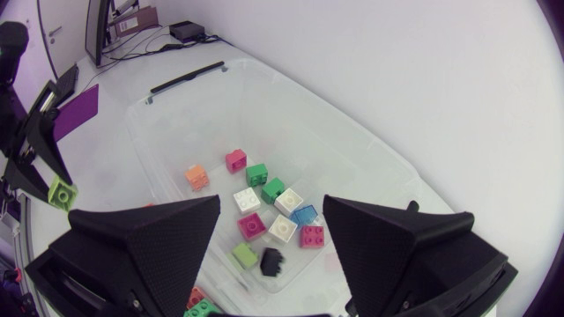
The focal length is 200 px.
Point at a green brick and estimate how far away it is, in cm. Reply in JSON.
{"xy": [273, 188], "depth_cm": 29.9}
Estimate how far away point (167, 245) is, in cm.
5.4
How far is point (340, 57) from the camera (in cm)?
43.0
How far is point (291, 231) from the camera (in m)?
0.266
